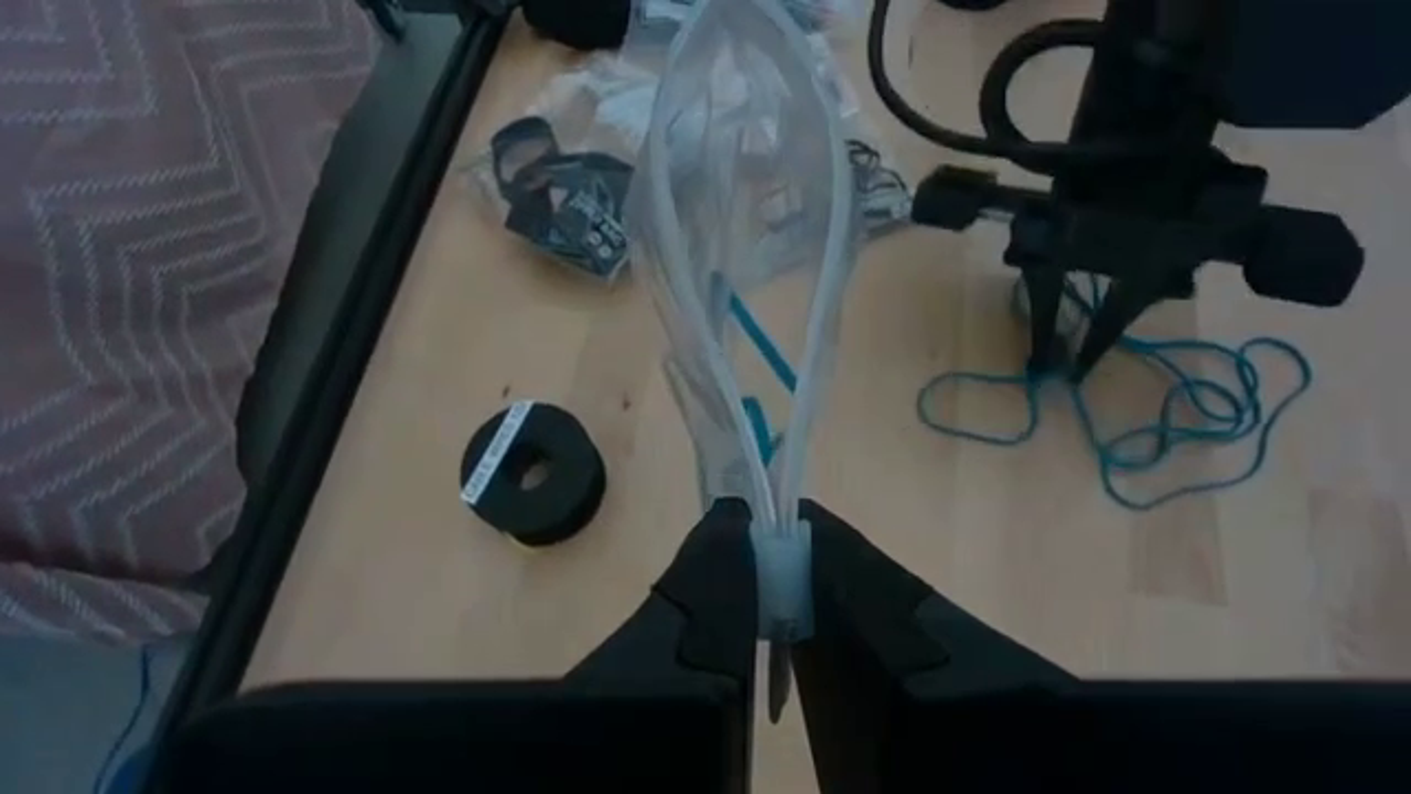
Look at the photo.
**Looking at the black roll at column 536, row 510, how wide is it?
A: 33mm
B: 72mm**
B

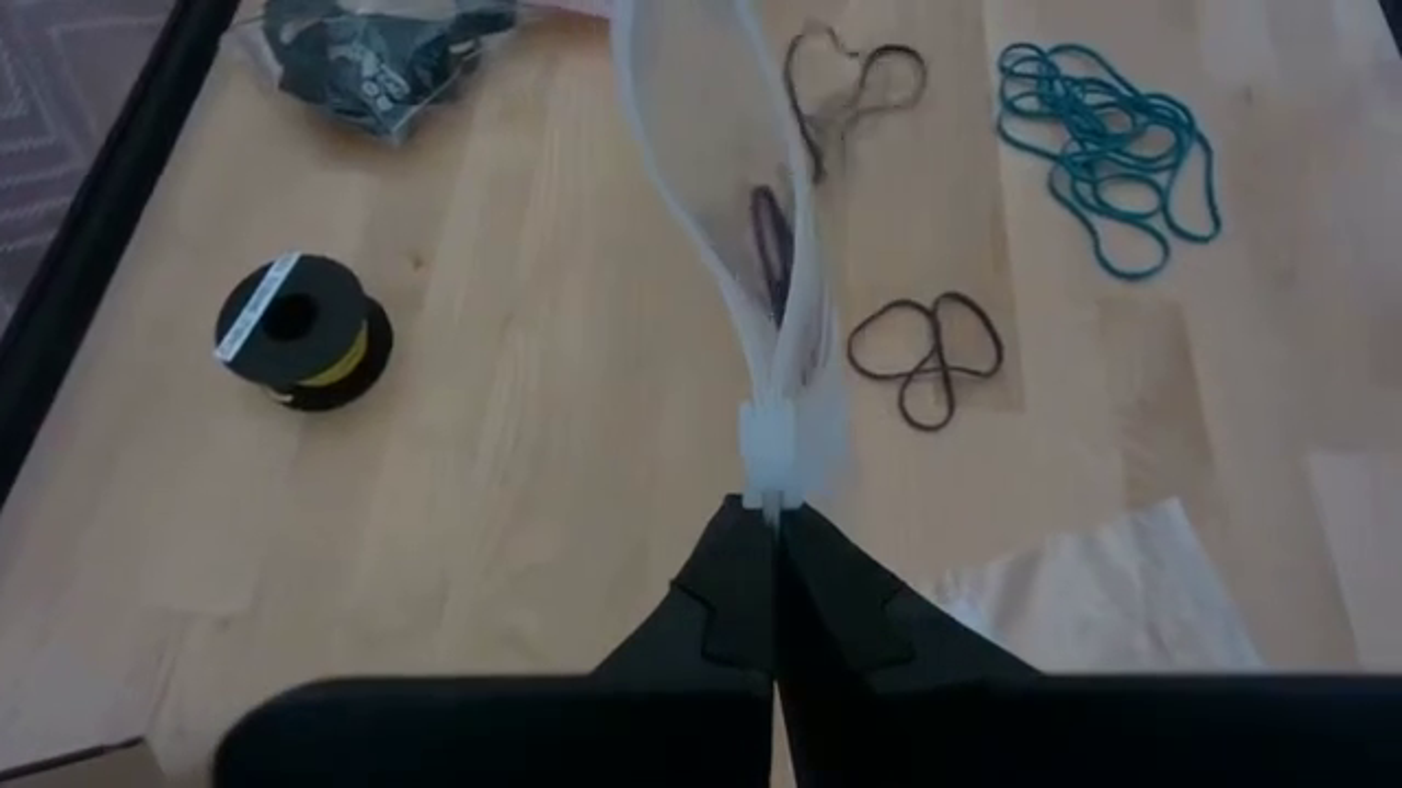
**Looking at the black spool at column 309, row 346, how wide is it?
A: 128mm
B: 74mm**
B

